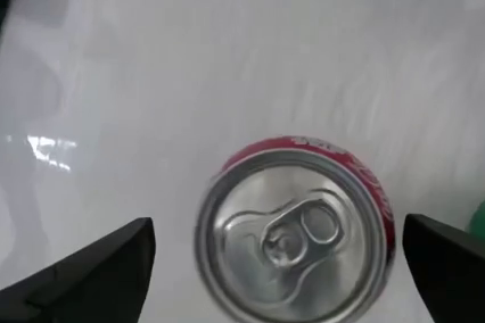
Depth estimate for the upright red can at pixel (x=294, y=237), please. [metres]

0.10

